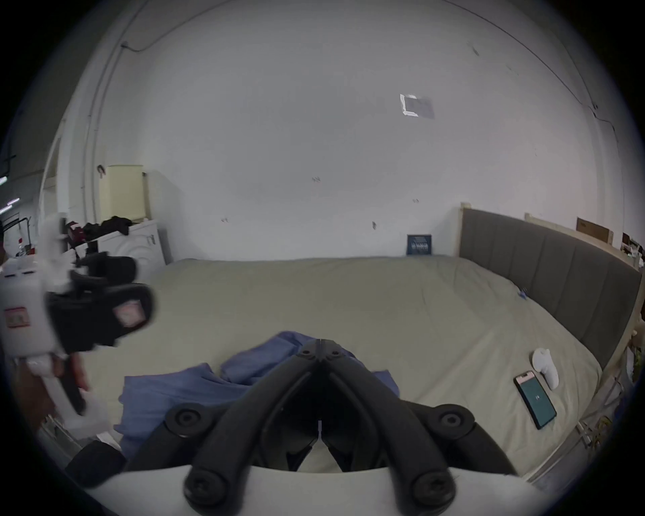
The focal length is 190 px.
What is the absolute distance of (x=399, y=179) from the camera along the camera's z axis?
1.039 m

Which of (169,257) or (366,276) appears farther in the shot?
(169,257)

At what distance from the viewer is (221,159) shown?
1049mm

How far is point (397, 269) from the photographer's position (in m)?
0.899

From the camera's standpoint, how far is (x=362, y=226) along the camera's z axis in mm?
1143

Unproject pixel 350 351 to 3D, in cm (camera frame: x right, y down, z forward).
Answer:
(6.9, 22.8, 43.3)

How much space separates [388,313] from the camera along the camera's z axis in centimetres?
56.4

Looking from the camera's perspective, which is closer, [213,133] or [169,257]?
[213,133]

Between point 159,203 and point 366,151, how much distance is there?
5.377 feet

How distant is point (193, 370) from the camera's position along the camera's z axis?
329mm

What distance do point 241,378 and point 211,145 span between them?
4.503 ft

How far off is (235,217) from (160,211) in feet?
2.558

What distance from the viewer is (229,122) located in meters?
0.965

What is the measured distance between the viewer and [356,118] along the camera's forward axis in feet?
3.075

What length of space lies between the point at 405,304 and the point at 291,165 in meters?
0.968

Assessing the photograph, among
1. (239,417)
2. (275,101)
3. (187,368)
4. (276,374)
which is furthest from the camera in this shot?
(275,101)

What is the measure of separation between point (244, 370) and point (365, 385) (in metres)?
0.400

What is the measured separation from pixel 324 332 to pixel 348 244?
2.469ft

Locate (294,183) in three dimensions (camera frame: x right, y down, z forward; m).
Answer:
(-0.172, -0.449, 1.086)

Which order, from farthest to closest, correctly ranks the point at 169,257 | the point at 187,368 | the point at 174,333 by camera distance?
the point at 169,257 > the point at 174,333 > the point at 187,368

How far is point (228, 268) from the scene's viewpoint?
102.0cm

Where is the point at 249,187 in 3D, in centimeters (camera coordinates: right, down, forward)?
(-46.3, -45.1, 110.5)

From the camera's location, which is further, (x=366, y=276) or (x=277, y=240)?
(x=277, y=240)
